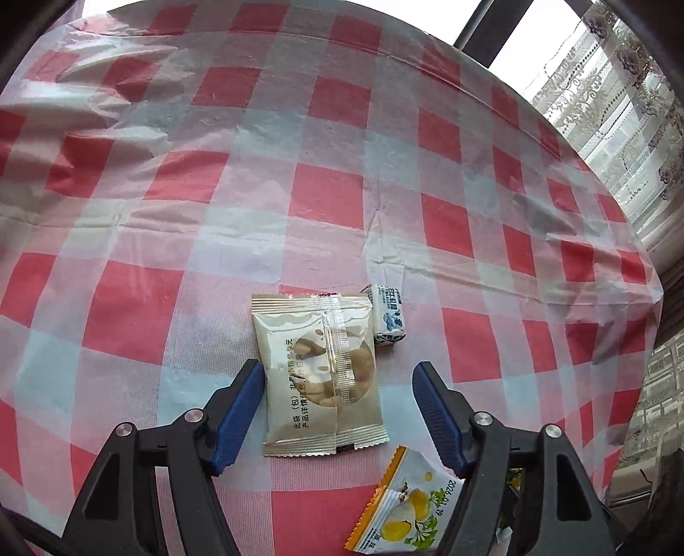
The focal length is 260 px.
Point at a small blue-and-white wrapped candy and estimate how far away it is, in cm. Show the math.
Position in the image: (387, 317)
Endpoints: (379, 284), (393, 343)
Size in the image = √((393 - 379)² + (343 - 284)²) = 61 px
Actual size ≈ 3.4 cm
Distance = focal length × actual size / size in the image = 260 × 3.4 / 61 = 14.5 cm
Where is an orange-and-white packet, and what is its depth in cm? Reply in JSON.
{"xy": [411, 509], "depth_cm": 8.9}
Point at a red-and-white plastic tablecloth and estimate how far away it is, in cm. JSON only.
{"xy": [325, 193], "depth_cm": 18.9}
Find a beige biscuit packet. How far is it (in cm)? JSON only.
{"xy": [316, 368], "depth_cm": 11.8}
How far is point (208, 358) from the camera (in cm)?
11.6
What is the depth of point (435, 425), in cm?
8.5
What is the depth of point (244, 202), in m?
0.165
